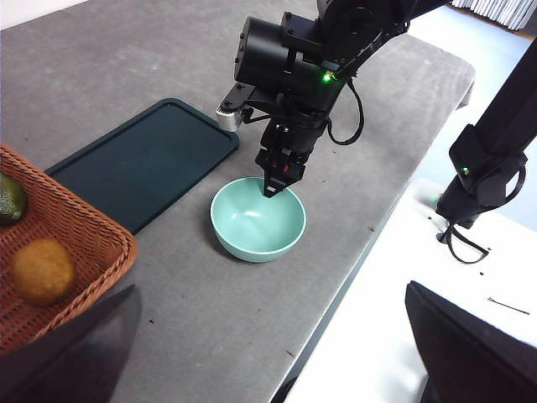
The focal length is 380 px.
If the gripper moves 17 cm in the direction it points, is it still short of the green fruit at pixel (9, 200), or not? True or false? true
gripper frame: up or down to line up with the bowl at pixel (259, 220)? down
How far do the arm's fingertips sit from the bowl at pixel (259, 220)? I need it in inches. 15.8 in
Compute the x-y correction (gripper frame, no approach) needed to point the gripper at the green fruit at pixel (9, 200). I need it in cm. 30.4 cm to the left / 8.0 cm down
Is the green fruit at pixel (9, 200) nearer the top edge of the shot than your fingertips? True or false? true
